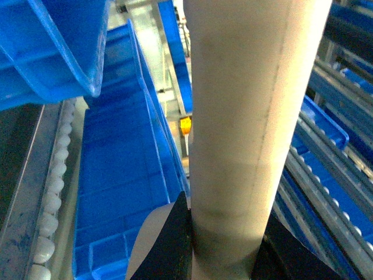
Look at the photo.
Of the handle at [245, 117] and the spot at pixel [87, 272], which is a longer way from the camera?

The spot at pixel [87, 272]

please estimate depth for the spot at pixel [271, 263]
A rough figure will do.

About 7 centimetres

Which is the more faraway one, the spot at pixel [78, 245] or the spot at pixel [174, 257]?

The spot at pixel [78, 245]

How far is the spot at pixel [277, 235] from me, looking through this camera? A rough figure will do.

About 7 centimetres

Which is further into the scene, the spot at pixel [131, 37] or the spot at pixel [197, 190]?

The spot at pixel [131, 37]

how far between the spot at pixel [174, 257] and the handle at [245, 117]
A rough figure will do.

About 4 centimetres

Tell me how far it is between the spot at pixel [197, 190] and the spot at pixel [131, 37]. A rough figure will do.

About 75 centimetres

